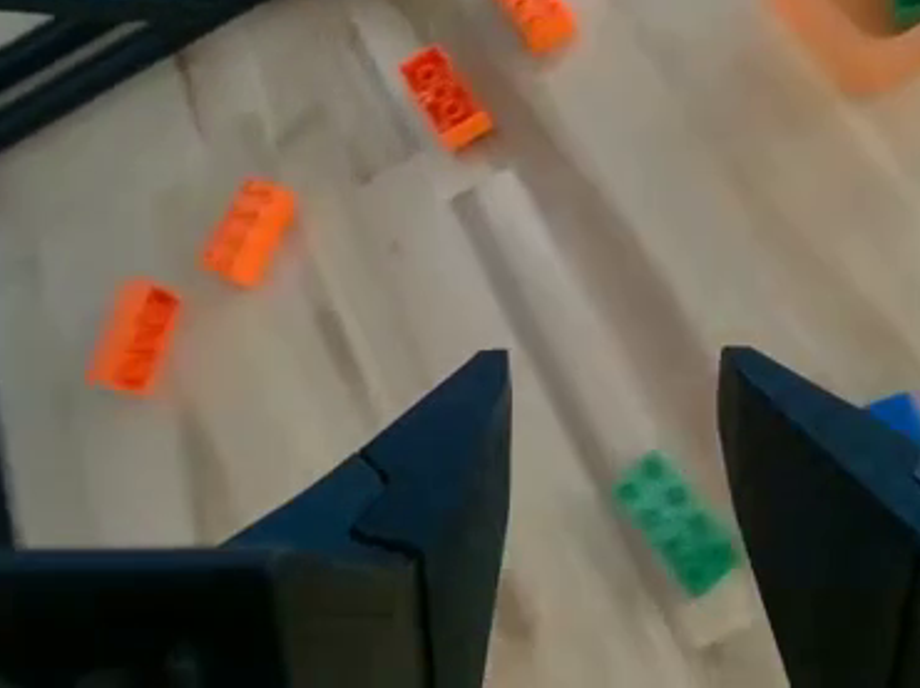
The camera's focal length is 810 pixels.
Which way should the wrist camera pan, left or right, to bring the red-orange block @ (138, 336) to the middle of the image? left
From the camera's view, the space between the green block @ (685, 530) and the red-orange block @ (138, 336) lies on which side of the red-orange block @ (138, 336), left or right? right
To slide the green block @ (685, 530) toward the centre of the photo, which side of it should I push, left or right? right
